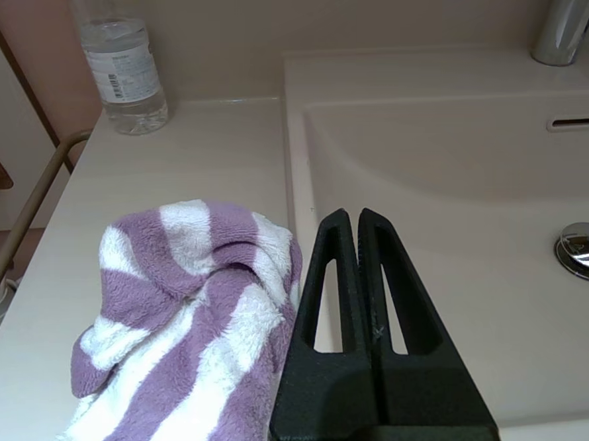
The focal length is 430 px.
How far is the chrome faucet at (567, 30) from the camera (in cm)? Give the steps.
Actual size: about 4.3 cm
Edges: (545, 21), (583, 37)
Size in pixels = sqrt((583 - 545)^2 + (37 - 21)^2) = 41 px
Distance from the camera = focal length * actual size / size in pixels = 430 * 4.3 / 41 = 45.1 cm
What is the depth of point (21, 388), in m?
0.279
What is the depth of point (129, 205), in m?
0.404
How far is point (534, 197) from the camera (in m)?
0.469
